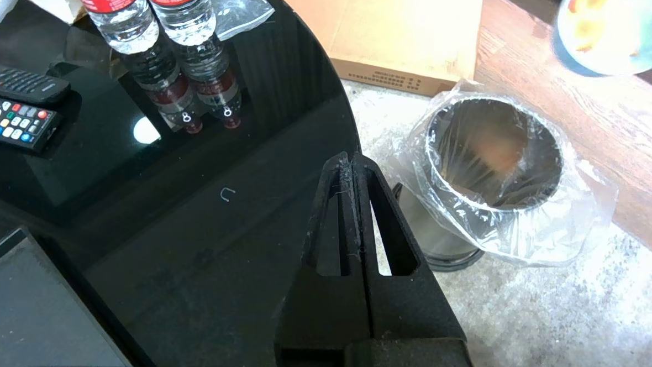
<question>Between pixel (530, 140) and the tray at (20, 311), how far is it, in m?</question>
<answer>0.678 m</answer>
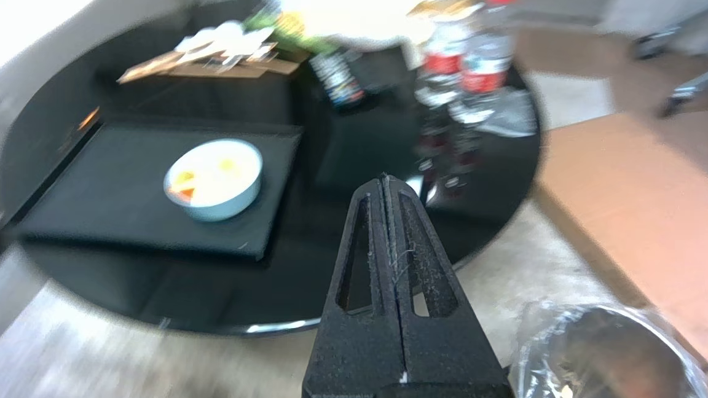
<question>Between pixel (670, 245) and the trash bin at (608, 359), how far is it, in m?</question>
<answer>0.497 m</answer>
